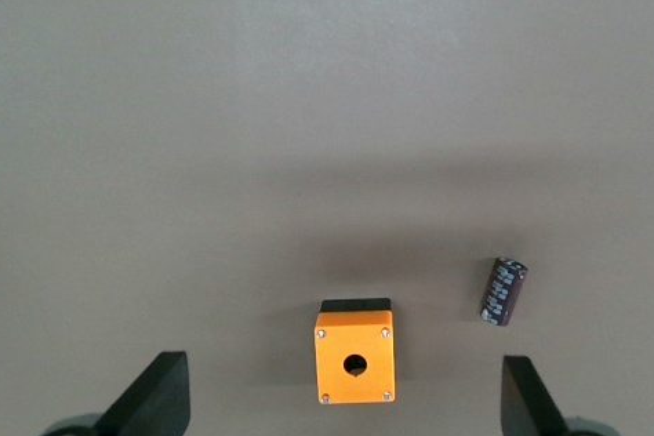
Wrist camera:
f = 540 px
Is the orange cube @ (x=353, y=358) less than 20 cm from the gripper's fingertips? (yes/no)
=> No
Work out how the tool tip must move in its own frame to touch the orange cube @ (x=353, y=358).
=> 1.6 cm to the left, then 15.3 cm down, then 32.6 cm forward
